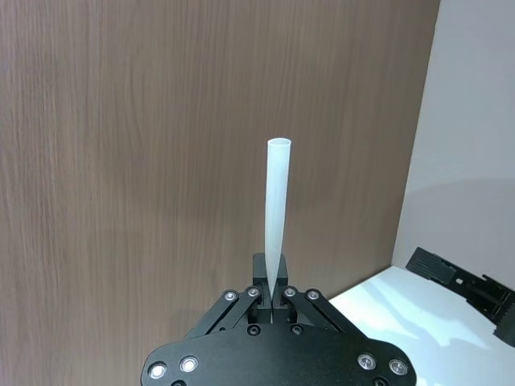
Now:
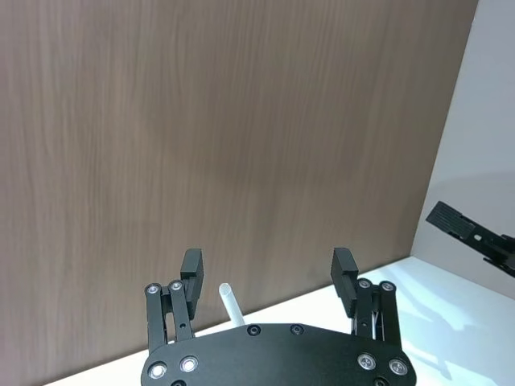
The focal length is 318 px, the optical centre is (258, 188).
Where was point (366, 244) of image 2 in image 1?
[347, 261]
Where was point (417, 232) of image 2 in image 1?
[396, 241]
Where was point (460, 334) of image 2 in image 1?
[446, 349]
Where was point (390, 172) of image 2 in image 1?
[366, 188]
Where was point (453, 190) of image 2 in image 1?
[428, 200]
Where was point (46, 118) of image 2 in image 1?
out of view
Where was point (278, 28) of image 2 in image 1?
[240, 59]
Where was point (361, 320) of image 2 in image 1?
on the gripper
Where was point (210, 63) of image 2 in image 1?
[169, 101]
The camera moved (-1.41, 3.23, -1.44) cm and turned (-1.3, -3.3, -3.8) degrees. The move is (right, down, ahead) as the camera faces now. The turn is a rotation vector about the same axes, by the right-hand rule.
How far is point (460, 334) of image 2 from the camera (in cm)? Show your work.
Same point in image 1: (446, 349)
Lens distortion: small
Without the rotation = (446, 349) rotated by (1.3, 3.3, 3.8) degrees = (458, 359)
Disparity in y = 359 - 334 = 25 px
Pixels from centre = 359 - 188 = 171 px
Depth = (focal length · move down - pixels from centre · move ahead) / disparity = (318 · 3.23 - 171 · (-1.44)) / 25 = (1027.14 - (-246.24)) / 25 = 1273.38 / 25 = 50.9 cm
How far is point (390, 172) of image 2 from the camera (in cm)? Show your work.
Same point in image 1: (366, 188)
Lens distortion: small
Without the rotation = (366, 188) rotated by (1.3, 3.3, 3.8) degrees = (387, 189)
Disparity in y = 189 - 172 = 17 px
Pixels from centre = 189 - 188 = 1 px
Depth = (focal length · move down - pixels from centre · move ahead) / disparity = (318 · 3.23 - 1 · (-1.44)) / 17 = (1027.14 - (-1.44)) / 17 = 1028.58 / 17 = 60.5 cm
